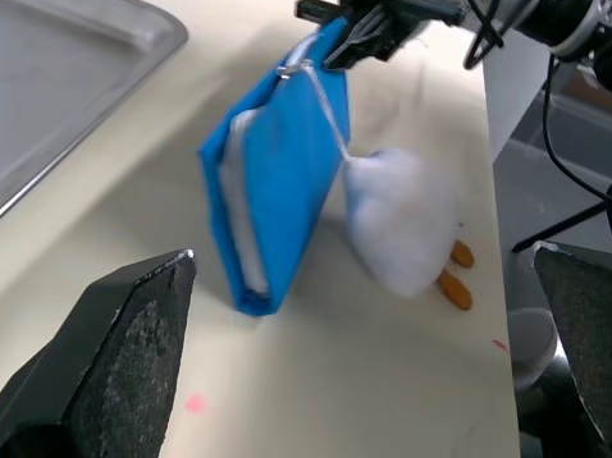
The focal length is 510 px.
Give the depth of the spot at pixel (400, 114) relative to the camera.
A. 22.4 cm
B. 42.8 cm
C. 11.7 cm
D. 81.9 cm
B
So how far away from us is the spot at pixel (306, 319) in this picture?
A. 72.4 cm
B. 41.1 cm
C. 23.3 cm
C
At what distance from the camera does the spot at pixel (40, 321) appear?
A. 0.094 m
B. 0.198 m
B
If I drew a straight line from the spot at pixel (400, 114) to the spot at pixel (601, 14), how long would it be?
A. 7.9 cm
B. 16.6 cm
B
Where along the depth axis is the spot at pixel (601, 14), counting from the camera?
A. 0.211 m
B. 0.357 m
B
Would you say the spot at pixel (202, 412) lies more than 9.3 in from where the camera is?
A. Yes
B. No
B
